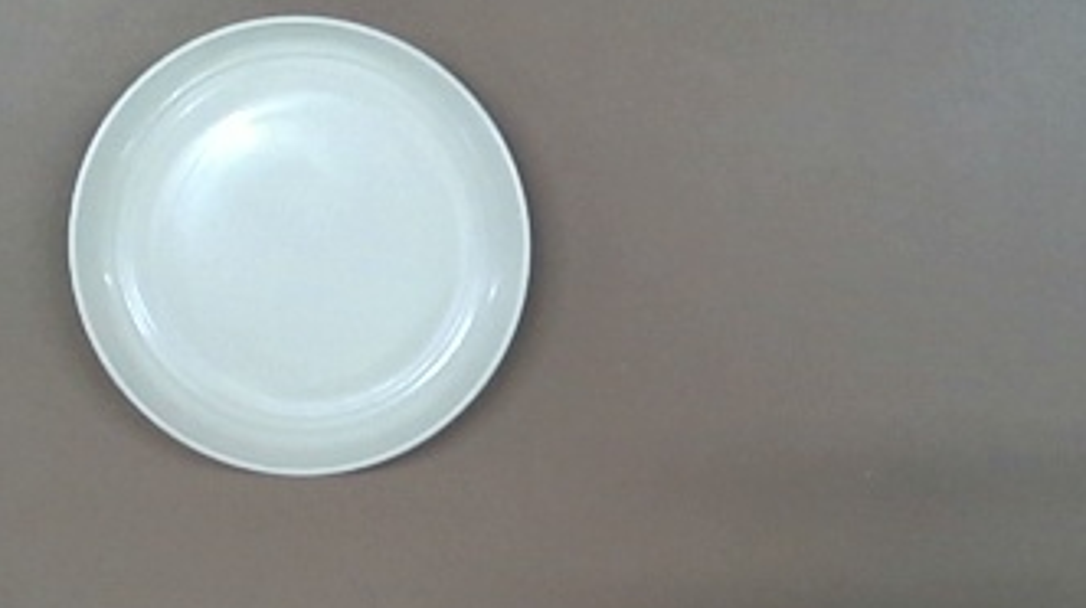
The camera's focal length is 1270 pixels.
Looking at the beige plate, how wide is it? Approximately 19.9 centimeters.
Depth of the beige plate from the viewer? Approximately 56.5 centimeters.
